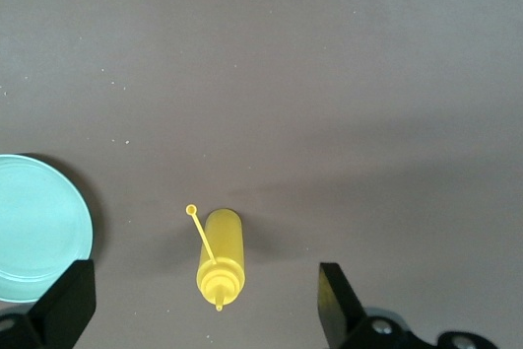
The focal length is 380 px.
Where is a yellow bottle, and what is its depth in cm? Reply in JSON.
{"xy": [221, 265], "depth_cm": 36.5}
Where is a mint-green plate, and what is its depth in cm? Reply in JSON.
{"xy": [13, 221], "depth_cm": 49.9}
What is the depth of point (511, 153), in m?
0.495
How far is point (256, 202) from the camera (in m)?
0.502
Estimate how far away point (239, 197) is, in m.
0.501
